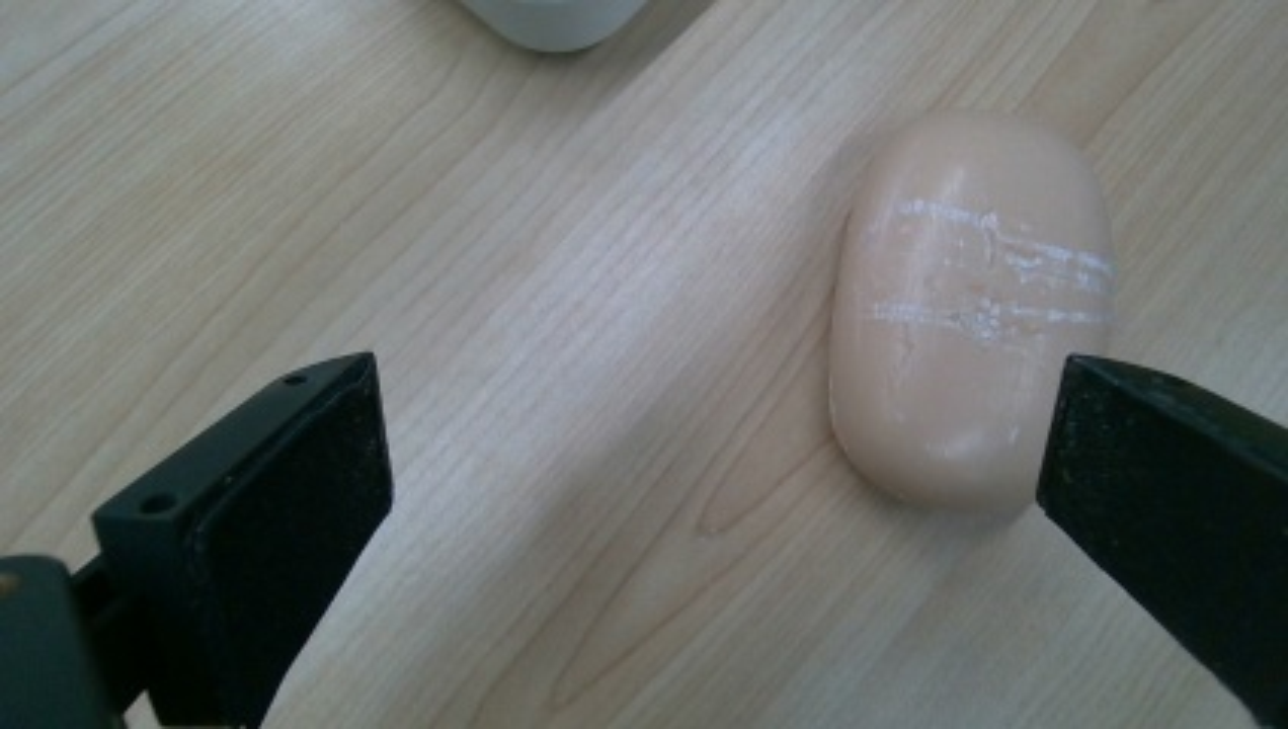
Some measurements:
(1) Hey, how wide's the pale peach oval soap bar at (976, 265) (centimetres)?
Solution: Around 5.5 cm
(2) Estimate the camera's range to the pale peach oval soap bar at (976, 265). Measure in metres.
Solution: Around 0.135 m
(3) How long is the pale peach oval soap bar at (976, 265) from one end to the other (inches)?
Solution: Around 3.4 in
